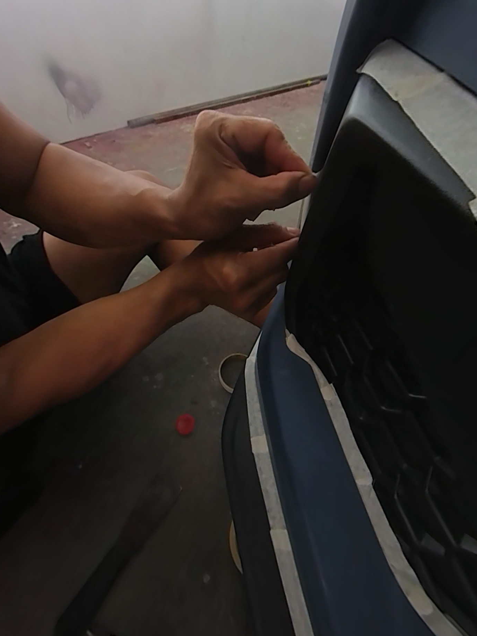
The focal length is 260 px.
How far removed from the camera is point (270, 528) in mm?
240

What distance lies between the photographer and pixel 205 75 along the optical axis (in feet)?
4.655

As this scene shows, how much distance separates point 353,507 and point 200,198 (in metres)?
0.271

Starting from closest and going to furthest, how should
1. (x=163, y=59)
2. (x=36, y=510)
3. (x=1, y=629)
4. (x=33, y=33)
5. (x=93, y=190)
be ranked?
1. (x=93, y=190)
2. (x=1, y=629)
3. (x=36, y=510)
4. (x=33, y=33)
5. (x=163, y=59)

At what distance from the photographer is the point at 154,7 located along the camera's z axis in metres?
1.136

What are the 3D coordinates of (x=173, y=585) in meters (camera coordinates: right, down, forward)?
(-0.088, 0.361, 0.353)

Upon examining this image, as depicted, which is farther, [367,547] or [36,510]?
[36,510]

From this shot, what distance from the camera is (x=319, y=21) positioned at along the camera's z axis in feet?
5.150

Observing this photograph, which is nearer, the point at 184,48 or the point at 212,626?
the point at 212,626

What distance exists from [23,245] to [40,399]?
323 mm

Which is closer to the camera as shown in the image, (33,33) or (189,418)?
(189,418)

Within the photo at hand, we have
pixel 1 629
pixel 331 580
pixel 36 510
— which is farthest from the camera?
pixel 36 510

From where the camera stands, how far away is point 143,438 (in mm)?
467

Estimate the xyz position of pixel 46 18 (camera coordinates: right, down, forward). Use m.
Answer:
(-0.712, -1.105, 0.949)

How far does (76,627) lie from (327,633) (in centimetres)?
32.9

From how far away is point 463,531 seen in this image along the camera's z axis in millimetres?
151

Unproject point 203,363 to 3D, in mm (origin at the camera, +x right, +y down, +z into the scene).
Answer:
(-75, 98, 551)

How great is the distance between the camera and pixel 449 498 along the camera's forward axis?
159 mm

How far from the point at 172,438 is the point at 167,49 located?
5.706 feet

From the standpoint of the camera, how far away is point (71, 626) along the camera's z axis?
31.5cm

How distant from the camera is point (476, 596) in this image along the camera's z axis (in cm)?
14.9

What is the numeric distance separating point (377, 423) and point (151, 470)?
38.5 cm

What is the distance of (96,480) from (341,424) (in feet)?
1.342
